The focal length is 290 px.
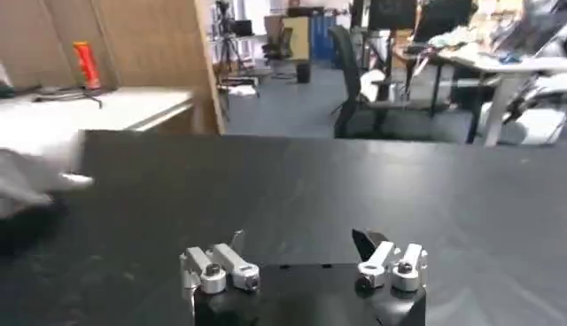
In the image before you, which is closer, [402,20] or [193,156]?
[193,156]

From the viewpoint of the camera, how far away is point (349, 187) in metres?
0.479

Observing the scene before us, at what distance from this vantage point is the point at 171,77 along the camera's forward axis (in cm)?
144.1

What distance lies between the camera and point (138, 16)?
137.9cm

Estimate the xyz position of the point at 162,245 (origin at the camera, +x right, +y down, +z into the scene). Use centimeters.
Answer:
(-14.8, 9.4, 34.5)

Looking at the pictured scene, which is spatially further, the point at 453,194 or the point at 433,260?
the point at 453,194

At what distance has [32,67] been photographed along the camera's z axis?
1.696 m

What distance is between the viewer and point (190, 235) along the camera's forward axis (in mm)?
362

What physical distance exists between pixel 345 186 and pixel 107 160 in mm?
468

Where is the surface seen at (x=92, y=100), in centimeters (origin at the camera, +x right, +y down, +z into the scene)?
(-77.9, -26.8, 115.4)

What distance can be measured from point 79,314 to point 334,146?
51.5cm

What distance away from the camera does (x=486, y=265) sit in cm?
31.7

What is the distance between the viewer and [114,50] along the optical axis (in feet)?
4.869

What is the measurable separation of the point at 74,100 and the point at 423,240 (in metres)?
1.362

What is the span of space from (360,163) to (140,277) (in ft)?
1.363

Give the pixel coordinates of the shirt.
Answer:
(22, 182)

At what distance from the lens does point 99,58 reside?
5.027 ft

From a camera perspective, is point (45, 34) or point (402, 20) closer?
point (45, 34)
